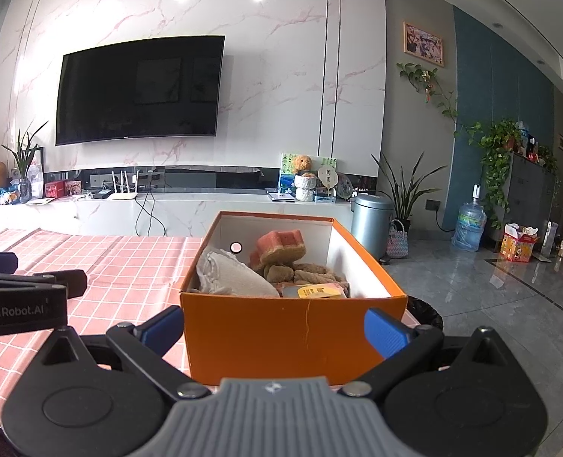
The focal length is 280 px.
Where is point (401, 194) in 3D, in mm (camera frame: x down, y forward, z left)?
(-255, 1891, -867)

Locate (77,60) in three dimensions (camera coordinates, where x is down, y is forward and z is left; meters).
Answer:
(-1.171, 1.267, 1.375)

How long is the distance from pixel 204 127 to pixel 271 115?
437 mm

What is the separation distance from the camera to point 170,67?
1435 millimetres

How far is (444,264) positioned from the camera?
169.8 cm

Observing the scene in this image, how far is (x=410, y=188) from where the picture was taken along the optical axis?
1.812 metres

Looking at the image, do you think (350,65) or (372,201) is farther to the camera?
(350,65)

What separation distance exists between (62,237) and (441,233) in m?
2.587

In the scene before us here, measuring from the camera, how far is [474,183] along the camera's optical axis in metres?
2.098

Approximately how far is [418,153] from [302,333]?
2148 mm

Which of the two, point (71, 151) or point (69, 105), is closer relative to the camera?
point (69, 105)

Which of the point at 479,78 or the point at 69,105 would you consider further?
the point at 479,78

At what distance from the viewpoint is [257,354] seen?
0.239 meters

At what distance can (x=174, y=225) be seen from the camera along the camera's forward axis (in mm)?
1583

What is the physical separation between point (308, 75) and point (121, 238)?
1.597 m

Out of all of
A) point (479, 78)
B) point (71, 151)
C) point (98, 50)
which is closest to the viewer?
point (98, 50)

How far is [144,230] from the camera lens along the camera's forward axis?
1.556 m

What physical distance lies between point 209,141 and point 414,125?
1.519 metres

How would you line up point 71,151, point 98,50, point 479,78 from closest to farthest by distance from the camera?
point 98,50
point 71,151
point 479,78

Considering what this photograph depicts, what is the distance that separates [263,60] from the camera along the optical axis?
1.607 m

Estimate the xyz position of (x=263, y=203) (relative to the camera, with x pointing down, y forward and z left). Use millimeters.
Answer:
(-150, 1645, 105)

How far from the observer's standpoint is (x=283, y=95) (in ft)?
5.580

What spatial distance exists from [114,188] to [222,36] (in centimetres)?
120.3
